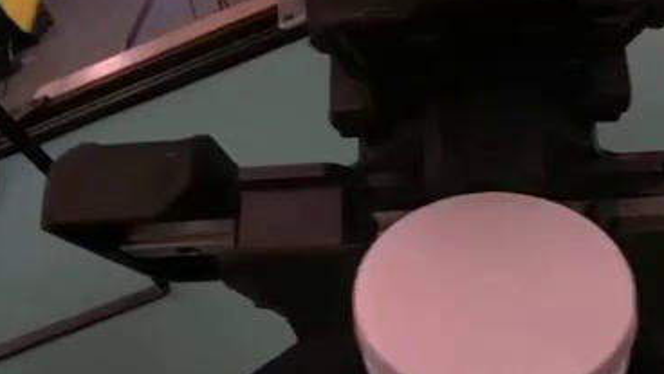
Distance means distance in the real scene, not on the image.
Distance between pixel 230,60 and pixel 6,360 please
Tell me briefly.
It's about 29.1 cm.
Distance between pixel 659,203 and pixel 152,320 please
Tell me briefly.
It's about 27.5 cm.
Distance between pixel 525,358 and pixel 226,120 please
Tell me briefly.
It's about 41.6 cm.
